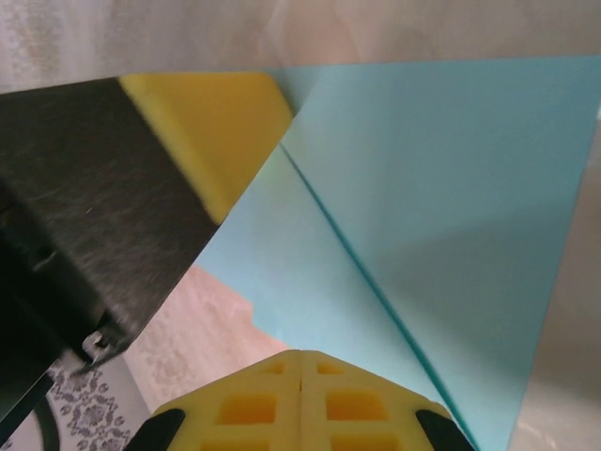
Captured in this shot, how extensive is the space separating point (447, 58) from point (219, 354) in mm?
201

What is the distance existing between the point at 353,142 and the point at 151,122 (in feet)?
0.155

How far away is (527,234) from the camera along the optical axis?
70 mm

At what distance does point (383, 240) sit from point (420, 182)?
0.065 ft

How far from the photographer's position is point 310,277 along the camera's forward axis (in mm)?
126

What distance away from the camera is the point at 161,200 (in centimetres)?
7.4

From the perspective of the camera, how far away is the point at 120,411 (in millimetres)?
588

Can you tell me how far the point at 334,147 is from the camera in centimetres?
9.8

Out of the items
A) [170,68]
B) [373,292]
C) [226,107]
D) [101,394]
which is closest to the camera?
[226,107]

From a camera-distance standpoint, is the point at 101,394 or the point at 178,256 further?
the point at 101,394

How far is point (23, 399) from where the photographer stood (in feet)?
0.259

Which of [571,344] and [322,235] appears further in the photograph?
[322,235]

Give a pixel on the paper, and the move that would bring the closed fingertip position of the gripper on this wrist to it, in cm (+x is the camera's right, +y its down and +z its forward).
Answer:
(423, 169), offset (2.6, -4.9, -1.2)

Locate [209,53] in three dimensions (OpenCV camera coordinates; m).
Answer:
(-0.031, -0.060, 0.124)

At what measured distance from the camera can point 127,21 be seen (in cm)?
16.1

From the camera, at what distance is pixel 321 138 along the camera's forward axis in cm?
10.0

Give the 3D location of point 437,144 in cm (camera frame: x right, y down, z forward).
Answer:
(2.8, -1.8, 7.7)

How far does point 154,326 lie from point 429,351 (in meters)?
0.282
